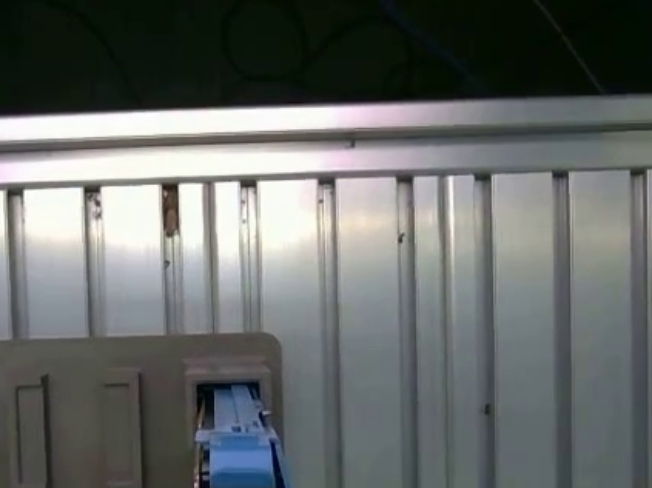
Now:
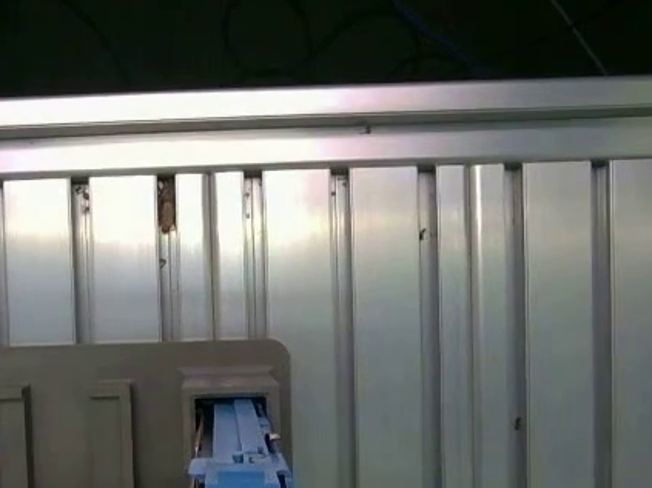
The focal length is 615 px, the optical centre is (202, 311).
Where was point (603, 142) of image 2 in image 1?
[564, 155]
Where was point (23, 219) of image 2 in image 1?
[41, 224]
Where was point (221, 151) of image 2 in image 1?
[219, 163]
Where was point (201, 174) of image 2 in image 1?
[201, 184]
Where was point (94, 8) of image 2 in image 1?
[97, 15]
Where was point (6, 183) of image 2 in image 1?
[26, 192]
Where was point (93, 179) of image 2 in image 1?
[104, 188]
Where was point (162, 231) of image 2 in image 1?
[166, 235]
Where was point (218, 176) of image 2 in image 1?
[217, 185]
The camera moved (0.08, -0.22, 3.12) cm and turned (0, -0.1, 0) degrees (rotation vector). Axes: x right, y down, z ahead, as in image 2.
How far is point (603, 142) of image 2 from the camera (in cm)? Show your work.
In image 1: (564, 155)
Lens distortion: small
Corrected for the turn = (564, 155) rotated by (0, 0.1, 0) degrees = (565, 155)
Parallax in x = 565 - 603 = -38 px
Pixels from centre = 565 - 202 = 363 px
Depth = (focal length × move right - pixels from centre × move ahead) / parallax = (615 × 0.08 - 363 × 3.12) / (-38) = (49.2 - 1132.56) / (-38) = -1083.36 / (-38) = 28.5 cm
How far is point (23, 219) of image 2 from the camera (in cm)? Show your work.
In image 1: (41, 224)
Lens distortion: small
Corrected for the turn = (41, 224) rotated by (0, 0.1, 0) degrees = (42, 224)
Parallax in x = 42 - 23 = 19 px
Pixels from centre = 42 - 202 = -160 px
Depth = (focal length × move right - pixels from centre × move ahead) / parallax = (615 × 0.08 - (-160) × 3.12) / 19 = (49.2 - (-499.2)) / 19 = 548.4 / 19 = 28.9 cm
